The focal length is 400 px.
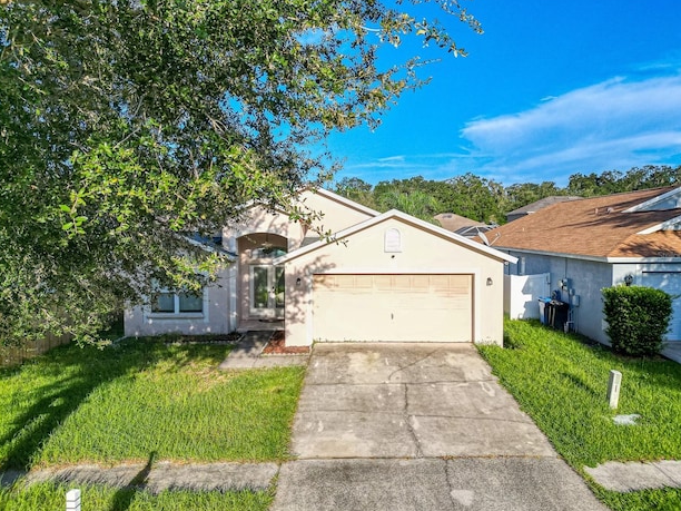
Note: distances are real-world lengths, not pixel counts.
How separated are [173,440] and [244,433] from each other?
3.46 feet

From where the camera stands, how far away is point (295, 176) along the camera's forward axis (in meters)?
6.63

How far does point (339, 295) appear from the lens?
38.2 ft

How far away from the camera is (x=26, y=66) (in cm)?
396

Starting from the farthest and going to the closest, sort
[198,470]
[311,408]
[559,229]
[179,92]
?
[559,229] → [311,408] → [198,470] → [179,92]

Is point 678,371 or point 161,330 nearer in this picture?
point 678,371

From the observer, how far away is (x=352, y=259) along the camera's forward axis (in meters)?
11.5

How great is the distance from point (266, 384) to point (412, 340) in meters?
4.82

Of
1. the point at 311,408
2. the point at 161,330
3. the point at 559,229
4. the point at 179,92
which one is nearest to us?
the point at 179,92

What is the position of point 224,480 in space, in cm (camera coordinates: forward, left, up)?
(521, 151, -291)

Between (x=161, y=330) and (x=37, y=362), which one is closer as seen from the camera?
(x=37, y=362)

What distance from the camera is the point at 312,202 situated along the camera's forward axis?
14.8m

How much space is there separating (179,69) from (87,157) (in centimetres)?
141

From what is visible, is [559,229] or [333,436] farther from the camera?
[559,229]

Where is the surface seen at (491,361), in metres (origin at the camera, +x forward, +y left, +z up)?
(9.75, -3.68, -2.58)

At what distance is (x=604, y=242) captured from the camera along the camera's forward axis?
12.3 m

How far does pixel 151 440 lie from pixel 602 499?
6152mm

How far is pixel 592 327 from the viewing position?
38.9ft

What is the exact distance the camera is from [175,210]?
454 cm

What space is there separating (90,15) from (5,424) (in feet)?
21.9

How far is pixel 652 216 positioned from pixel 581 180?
71.1m

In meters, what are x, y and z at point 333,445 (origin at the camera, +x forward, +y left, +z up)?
(6.08, 0.11, -2.89)

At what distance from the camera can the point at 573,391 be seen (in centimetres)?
777
